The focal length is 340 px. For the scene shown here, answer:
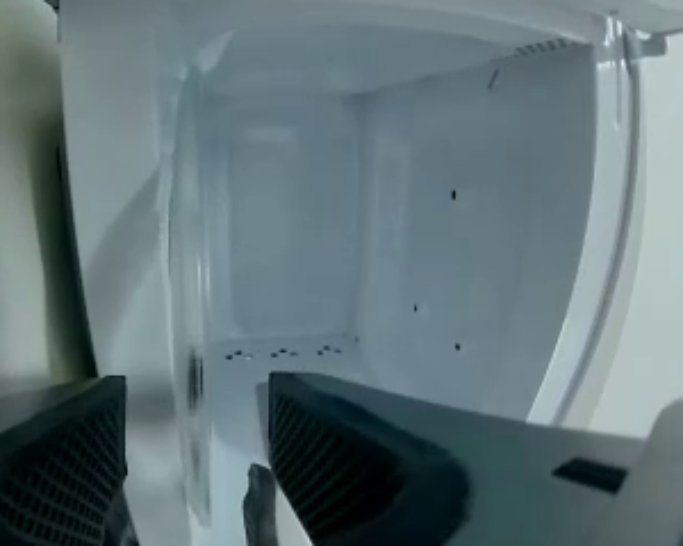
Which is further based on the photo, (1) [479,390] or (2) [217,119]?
(2) [217,119]

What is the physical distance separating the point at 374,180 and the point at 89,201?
31.2cm

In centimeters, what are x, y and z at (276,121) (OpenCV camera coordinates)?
(-5.9, -15.6, 33.1)

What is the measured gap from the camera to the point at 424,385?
287mm

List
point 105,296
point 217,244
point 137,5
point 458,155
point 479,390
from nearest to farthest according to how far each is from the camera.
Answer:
point 137,5 → point 105,296 → point 479,390 → point 458,155 → point 217,244

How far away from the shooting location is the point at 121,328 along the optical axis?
0.336 feet

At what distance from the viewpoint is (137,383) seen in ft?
0.370

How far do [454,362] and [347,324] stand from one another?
0.196m

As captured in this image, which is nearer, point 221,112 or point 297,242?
point 221,112

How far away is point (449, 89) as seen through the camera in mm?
251

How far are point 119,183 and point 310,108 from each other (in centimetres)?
29.3

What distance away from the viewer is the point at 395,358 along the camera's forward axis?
0.356 m

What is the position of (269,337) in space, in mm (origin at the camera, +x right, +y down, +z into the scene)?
(-81, 78, 405)

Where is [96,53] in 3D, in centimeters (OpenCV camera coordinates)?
(-6.8, -6.5, 6.9)

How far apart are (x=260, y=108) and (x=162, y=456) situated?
0.310m

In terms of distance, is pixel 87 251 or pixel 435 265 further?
pixel 435 265

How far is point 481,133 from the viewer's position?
0.775 ft

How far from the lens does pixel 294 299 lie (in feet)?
1.326

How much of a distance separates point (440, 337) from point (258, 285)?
19.8 centimetres

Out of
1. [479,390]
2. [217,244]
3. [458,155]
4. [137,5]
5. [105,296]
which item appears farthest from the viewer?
[217,244]

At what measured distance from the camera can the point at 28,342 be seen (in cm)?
8.5

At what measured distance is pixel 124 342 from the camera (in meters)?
0.105

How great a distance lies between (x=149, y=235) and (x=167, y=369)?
0.053m
